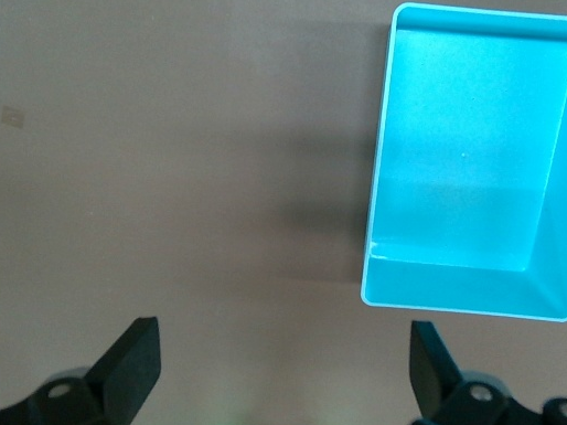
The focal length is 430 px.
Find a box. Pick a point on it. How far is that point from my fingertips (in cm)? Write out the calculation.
Where the fingertips would meet: at (289, 331), depth ≈ 16.4 cm
Box: at (480, 176), depth ≈ 53.3 cm
Ahead = object depth - fingertip depth = 53.3 - 16.4 = 36.9 cm
Right of the fingertips ≈ 21.5 cm
Down from the fingertips ≈ -6.0 cm
Straight-line distance = sqrt(ahead^2 + right^2 + down^2) = sqrt(36.9^2 + 21.5^2 + (-6.0)^2) = 43.1 cm
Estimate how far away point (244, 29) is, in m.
0.505
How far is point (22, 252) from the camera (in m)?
0.590
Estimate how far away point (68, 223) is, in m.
0.577
